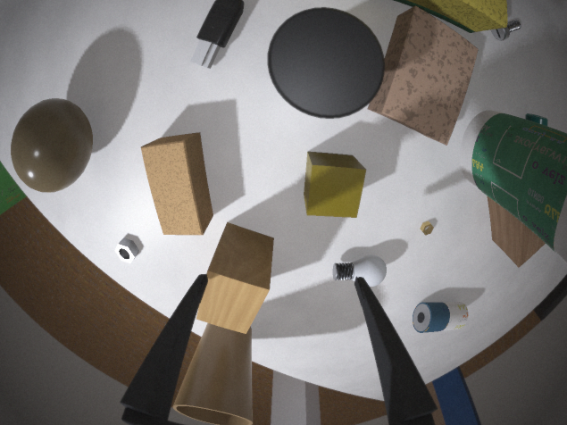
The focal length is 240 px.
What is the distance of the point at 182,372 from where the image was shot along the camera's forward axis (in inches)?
77.94

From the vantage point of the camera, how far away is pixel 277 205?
16.7cm

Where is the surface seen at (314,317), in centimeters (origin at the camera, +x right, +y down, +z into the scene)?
(3.1, 10.5, 22.5)

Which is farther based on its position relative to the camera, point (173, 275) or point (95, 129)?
point (173, 275)

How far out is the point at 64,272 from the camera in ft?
4.460

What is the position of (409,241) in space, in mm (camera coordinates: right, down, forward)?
(104, 24, 180)

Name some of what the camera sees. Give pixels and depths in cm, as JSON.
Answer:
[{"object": "block", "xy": [237, 279], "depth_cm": 13.0}, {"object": "cylinder", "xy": [326, 62], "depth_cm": 6.8}, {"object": "bulb", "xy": [363, 269], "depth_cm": 16.9}, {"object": "nut", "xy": [428, 229], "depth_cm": 17.3}, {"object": "cup", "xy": [219, 379], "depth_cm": 15.6}, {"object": "cube", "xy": [333, 185], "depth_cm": 12.7}]

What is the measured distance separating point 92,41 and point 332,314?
0.317m

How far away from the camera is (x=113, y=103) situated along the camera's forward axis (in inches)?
5.08

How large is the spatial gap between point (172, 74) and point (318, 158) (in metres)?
0.106

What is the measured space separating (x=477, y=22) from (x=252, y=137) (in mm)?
168

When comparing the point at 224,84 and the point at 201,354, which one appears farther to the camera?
the point at 201,354

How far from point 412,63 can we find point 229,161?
124 millimetres

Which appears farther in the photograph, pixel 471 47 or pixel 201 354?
pixel 201 354

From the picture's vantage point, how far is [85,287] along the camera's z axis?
1412mm

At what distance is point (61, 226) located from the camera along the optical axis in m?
0.181

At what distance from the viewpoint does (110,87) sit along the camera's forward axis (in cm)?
12.3

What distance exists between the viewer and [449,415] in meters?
0.612
